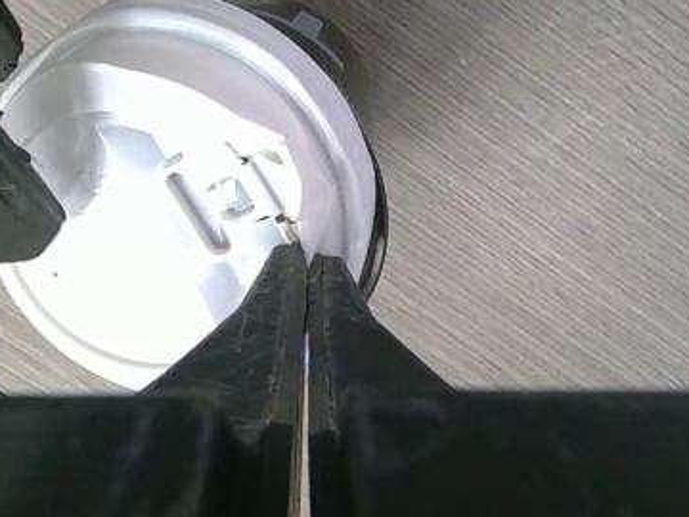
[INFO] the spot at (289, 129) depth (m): 0.131
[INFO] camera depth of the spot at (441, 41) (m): 0.230
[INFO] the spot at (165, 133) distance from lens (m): 0.132
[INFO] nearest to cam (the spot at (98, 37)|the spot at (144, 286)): spot at (98, 37)
